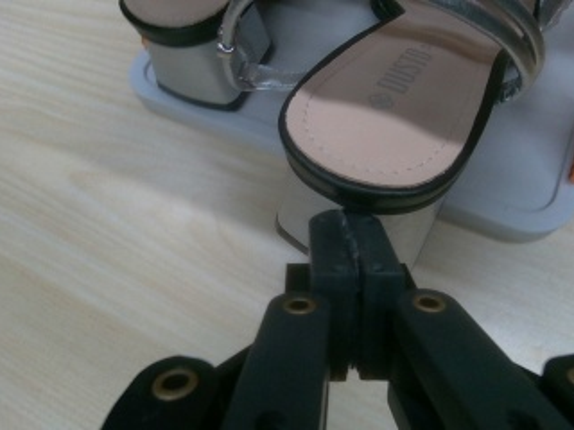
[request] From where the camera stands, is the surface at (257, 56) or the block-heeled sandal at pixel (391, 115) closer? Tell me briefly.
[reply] Closer: the block-heeled sandal at pixel (391, 115)
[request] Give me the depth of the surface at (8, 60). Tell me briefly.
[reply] Looks like 10.3 inches.
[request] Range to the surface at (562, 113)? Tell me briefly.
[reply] 6.9 inches from the camera.
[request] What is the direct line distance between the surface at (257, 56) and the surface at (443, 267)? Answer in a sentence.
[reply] I'd say 5.5 inches.
